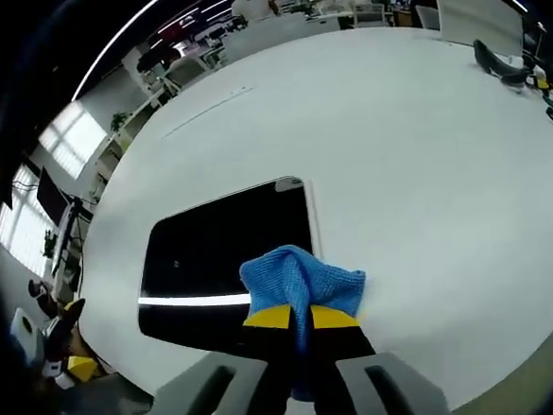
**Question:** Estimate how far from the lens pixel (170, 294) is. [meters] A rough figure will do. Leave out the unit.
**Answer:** 0.18

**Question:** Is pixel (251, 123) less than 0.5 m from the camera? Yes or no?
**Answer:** Yes

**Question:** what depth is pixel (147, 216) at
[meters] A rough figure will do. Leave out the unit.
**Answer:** 0.29

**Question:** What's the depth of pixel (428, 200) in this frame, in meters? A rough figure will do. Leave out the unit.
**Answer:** 0.13

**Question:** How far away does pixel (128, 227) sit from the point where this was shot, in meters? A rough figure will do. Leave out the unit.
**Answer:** 0.31

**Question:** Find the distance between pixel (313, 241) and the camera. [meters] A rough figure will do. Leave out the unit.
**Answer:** 0.15

